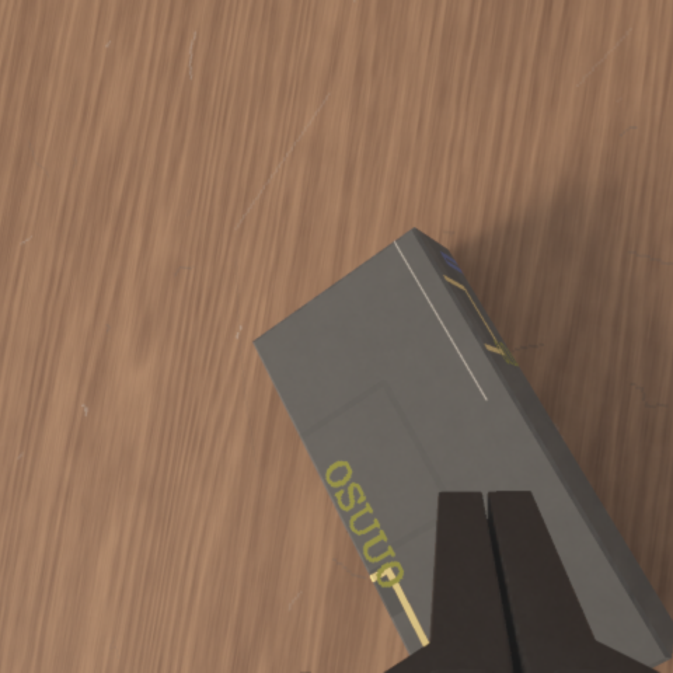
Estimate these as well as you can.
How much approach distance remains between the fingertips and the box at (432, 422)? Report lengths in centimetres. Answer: Estimated 4.5 cm.
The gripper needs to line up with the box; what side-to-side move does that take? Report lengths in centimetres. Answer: 0.6 cm left, more or less.
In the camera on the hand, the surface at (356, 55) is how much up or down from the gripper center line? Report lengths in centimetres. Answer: Approximately 7.6 cm up.
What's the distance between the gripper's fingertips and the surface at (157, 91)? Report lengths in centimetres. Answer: I'd put it at 17.1 cm.
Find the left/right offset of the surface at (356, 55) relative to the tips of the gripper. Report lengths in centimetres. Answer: 2.5 cm left to line up with the surface at (356, 55).
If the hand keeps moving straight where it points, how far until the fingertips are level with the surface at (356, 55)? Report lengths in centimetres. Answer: 11.3 cm.
